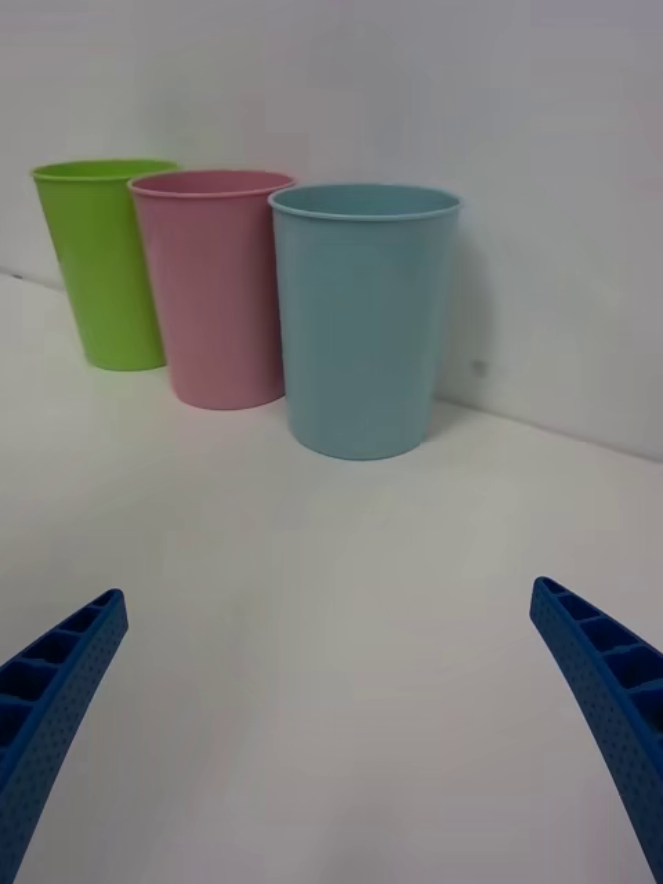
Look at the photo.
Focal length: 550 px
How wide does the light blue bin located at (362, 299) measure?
14.1 cm wide.
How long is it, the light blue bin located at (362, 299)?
Looks like 26.7 cm.
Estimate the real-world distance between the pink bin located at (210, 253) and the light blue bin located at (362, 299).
About 16.9 cm.
